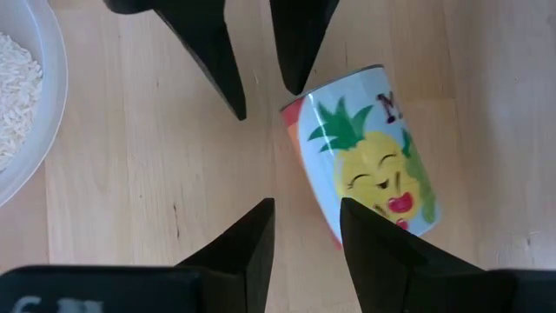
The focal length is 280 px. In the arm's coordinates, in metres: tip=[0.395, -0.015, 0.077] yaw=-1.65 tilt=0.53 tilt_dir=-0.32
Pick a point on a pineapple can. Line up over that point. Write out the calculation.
Pineapple can: at (348, 130)
Where the gripper would land: (280, 207)
Offset right in the picture ≈ 0.025 m
Offset up in the picture ≈ 0.037 m
Picture right, in the arm's axes = (cos(yaw), sin(yaw)) = (cos(-1.65), sin(-1.65)) = (-0.079, -0.997)
Picture up, in the arm's axes = (-sin(yaw), cos(yaw)) = (0.997, -0.079)
Move = offset right × picture right + offset up × picture up = 0.025 × (-0.079, -0.997) + 0.037 × (0.997, -0.079) = (0.035, -0.028) m
Target = tip + move = (0.395, -0.015) + (0.035, -0.028) = (0.430, -0.043) m
Distance to move = √(0.035² + (-0.028)²) = 0.045 m
Lined up before the move (within 0.02 m)? 0.045 ≥ 0.02, so no
